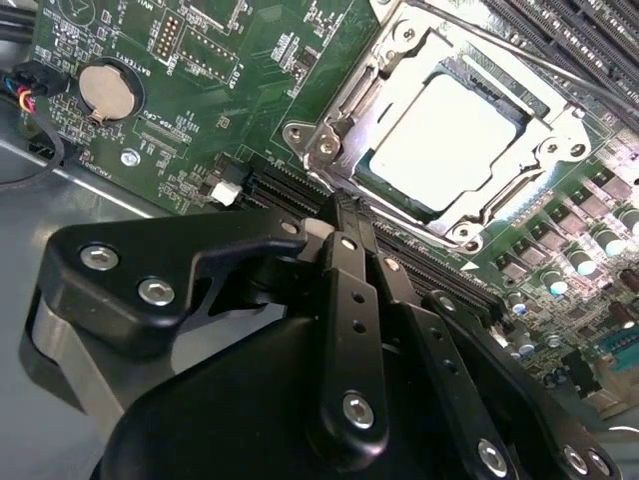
Of point x=402, y=185 and point x=196, y=269, the one sitting further away is point x=402, y=185.
As far as I can tell, point x=428, y=182 is 15.5 centimeters from the camera.
The picture puts point x=488, y=357 at a depth of 10.0 centimeters.
Point x=97, y=116 sits 14.7 centimeters from the camera.
From the viewpoint of this photo, point x=355, y=77 is 13.6 centimeters away.
The range from the camera to point x=50, y=294 is 6.7 centimeters.
Point x=428, y=182 and point x=50, y=294 sit about 12.9 centimeters from each other.
